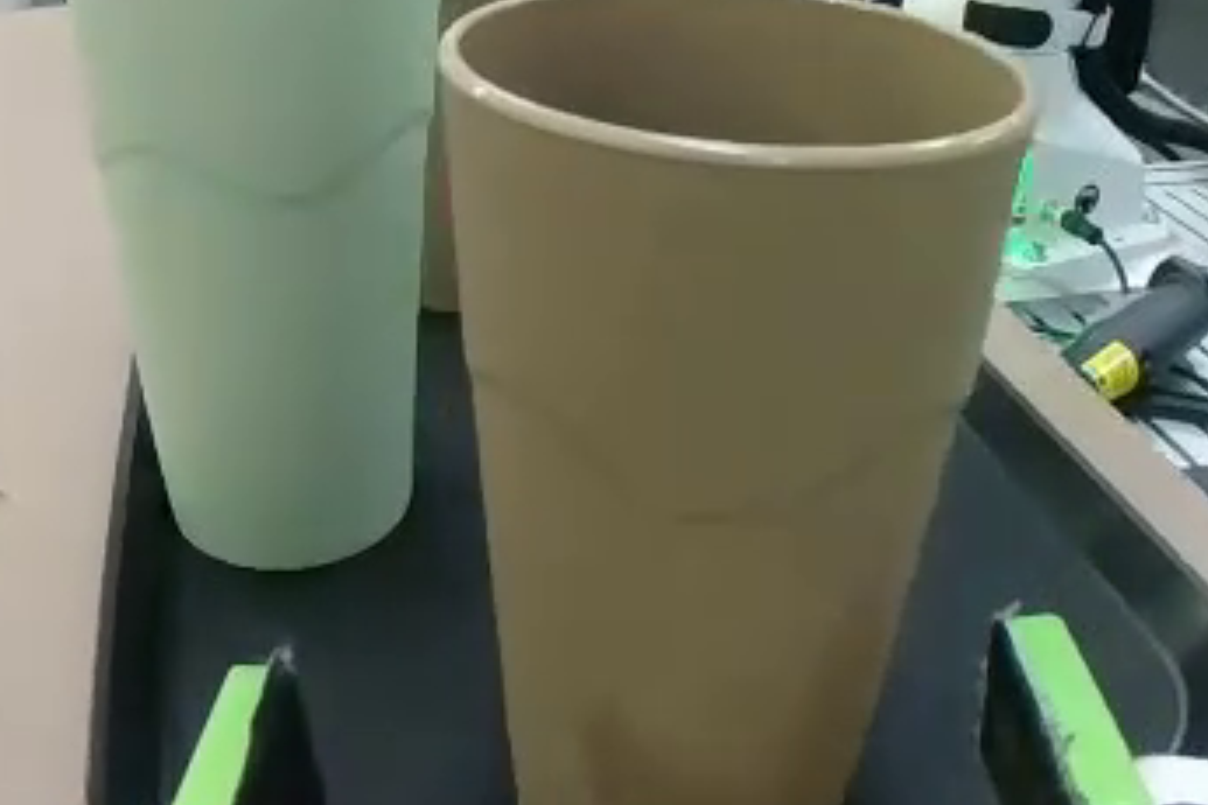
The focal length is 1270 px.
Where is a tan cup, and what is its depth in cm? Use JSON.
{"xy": [733, 194], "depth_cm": 14.2}
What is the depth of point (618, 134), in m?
0.14
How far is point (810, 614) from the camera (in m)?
0.18
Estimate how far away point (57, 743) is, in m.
0.24
